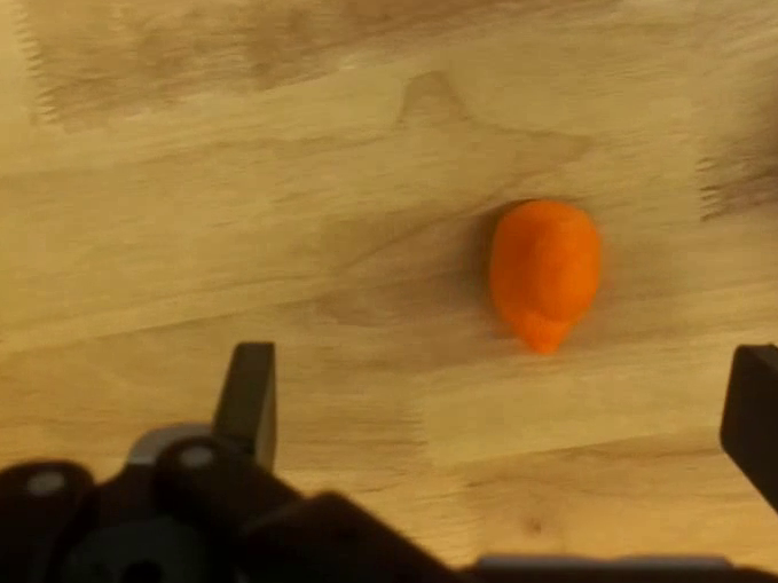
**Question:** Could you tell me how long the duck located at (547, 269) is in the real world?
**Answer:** Around 5.1 cm.

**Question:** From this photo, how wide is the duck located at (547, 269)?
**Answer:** Around 3.6 cm.

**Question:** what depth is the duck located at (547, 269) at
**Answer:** Around 25.8 cm.

